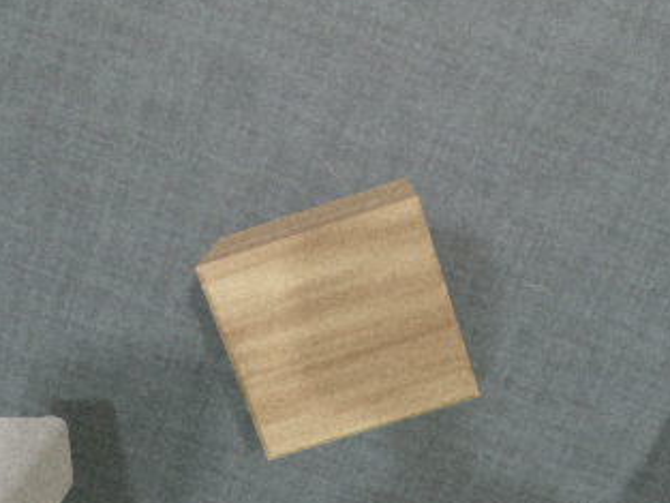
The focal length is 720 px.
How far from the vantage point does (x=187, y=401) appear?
0.13 m

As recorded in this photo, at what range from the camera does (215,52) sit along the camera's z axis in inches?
4.71

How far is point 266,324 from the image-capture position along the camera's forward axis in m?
0.11

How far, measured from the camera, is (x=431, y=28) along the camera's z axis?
0.12 m

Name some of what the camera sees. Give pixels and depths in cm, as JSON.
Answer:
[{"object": "block", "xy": [337, 319], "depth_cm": 10.6}]

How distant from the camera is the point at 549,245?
0.13 m

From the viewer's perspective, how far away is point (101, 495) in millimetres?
138
